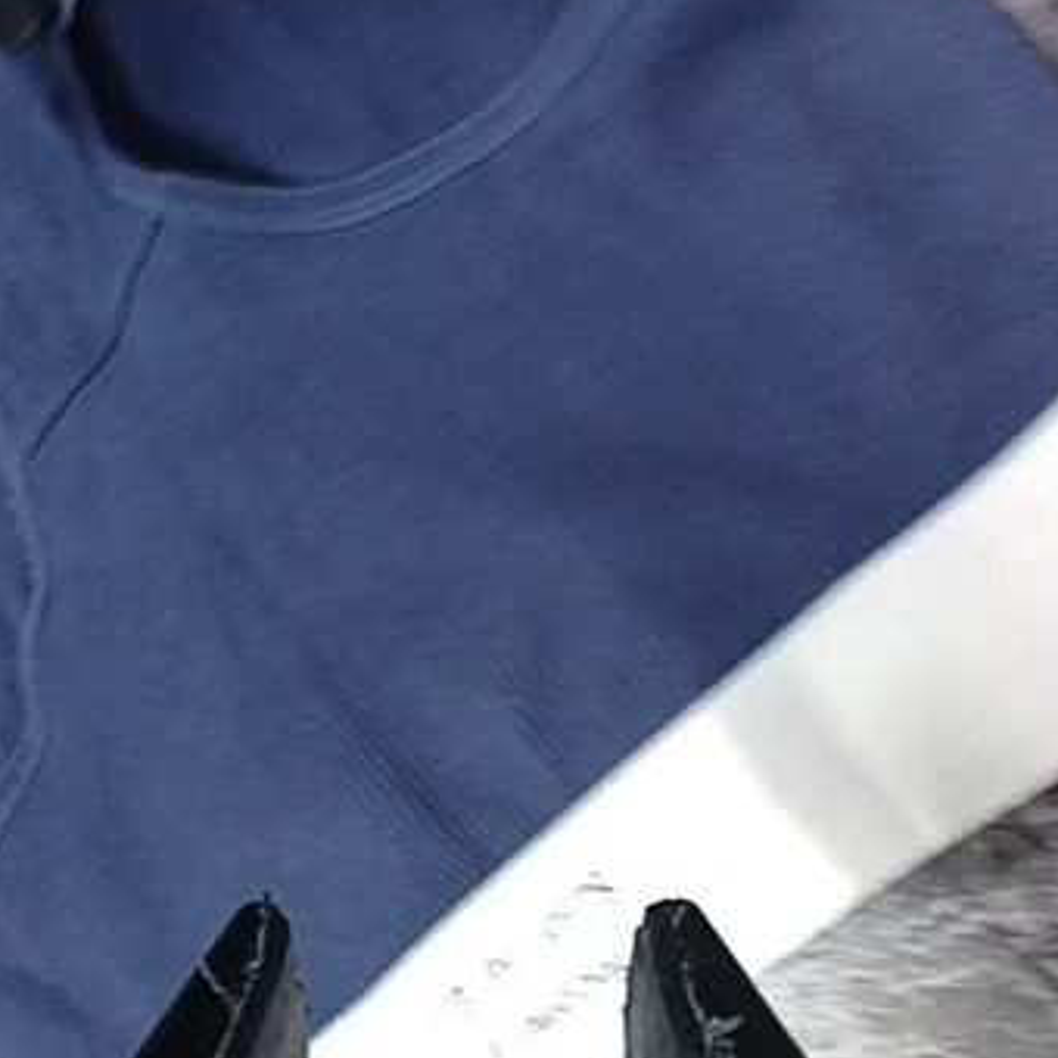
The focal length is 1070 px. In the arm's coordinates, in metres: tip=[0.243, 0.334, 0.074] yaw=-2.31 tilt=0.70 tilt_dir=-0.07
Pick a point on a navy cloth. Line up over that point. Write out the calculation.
Navy cloth: pixel (521, 225)
Going straight down, the gripper lands at: (641, 858)
Offset right in the picture ≈ -0.019 m
Offset up in the picture ≈ 0.092 m
Picture right, in the arm's axes = (cos(yaw), sin(yaw)) = (cos(-2.31), sin(-2.31)) = (-0.674, -0.739)
Picture up, in the arm's axes = (-sin(yaw), cos(yaw)) = (0.739, -0.674)
Move = offset right * picture right + offset up * picture up = -0.019 * (-0.674, -0.739) + 0.092 * (0.739, -0.674) = (0.081, -0.048) m
New position = tip + move = (0.243, 0.334) + (0.081, -0.048) = (0.324, 0.286) m
Length of the move = sqrt(0.081^2 + (-0.048)^2) = 0.094 m
Lined up already (within 0.02 m)? 0.094 >= 0.02, so no
